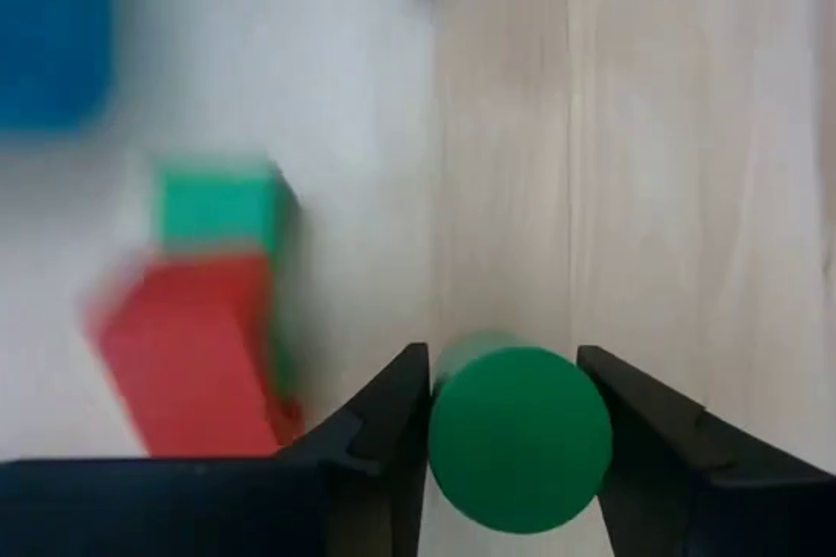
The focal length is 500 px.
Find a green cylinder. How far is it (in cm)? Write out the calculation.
Position in the image: (522, 432)
Edges: (431, 425), (610, 442)
Size in pixels = √((610 - 431)² + (442 - 425)²) = 180 px
Real size ≈ 2.7 cm
Depth = focal length × real size / size in pixels = 500 × 2.7 / 180 = 7.5 cm
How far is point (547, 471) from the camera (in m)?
0.075
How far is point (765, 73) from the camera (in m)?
0.182
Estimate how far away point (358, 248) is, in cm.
15.9
